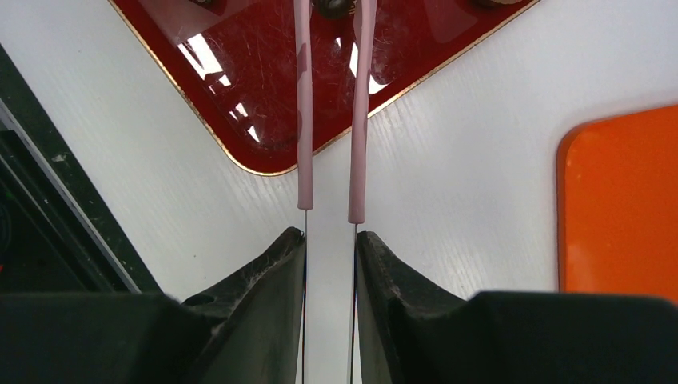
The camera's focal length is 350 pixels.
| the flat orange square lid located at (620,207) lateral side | Right. |
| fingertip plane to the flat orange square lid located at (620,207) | 0.066 m. |
